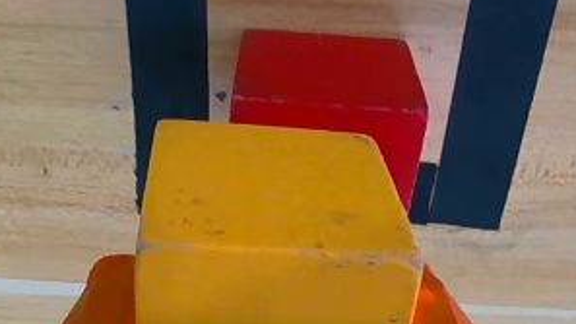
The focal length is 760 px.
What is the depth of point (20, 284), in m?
0.24
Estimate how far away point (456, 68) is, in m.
0.19
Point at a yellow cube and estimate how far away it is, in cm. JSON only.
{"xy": [278, 284], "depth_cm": 11.6}
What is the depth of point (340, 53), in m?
0.17
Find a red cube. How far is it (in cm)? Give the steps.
Pixel: (330, 97)
Endpoints: (232, 90), (426, 129)
Size in pixels = √((426 - 232)² + (129 - 90)²) = 198 px
Physical size ≈ 4.0 cm
Distance = focal length × physical size / size in pixels = 760 × 4.0 / 198 = 15.4 cm
